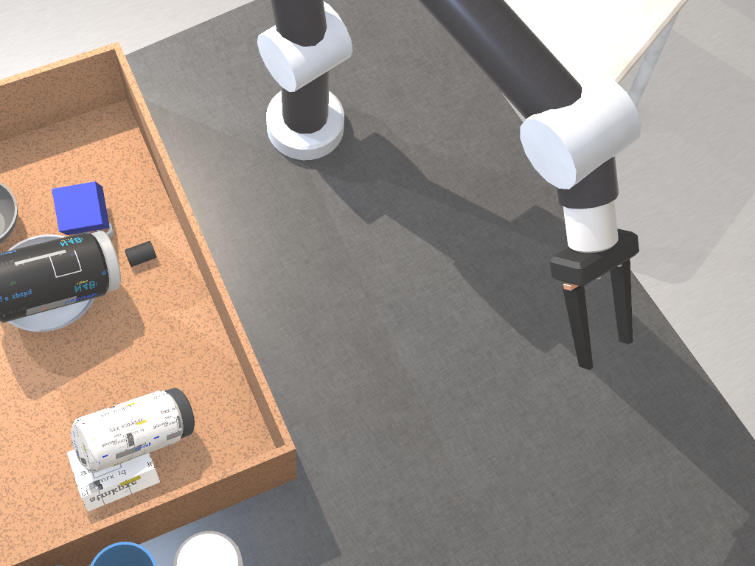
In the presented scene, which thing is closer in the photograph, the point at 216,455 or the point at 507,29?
the point at 507,29

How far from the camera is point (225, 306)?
1416 millimetres

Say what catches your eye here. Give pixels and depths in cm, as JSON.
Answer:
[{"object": "cylinder", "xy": [140, 253], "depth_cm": 154.4}, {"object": "jar", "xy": [57, 274], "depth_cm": 142.5}]

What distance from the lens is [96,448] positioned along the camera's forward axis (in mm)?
1348

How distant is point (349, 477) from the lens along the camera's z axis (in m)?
1.459

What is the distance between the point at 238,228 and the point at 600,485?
1.874 feet

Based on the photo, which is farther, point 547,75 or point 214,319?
point 214,319

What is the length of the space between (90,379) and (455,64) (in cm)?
67.9

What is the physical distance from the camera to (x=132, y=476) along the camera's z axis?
1.388 metres

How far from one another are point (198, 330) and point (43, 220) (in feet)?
0.859

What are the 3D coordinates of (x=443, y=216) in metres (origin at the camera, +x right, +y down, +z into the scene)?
(0.089, -0.090, 1.619)

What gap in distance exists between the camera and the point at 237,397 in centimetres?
149.2

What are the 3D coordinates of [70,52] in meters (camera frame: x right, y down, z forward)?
(-0.647, -0.485, 2.533)

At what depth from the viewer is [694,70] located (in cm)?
259.6

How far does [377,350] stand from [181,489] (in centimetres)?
33.3

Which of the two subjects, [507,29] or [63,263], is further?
[63,263]

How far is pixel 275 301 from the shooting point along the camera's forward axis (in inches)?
61.15

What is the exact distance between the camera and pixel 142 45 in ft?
8.367
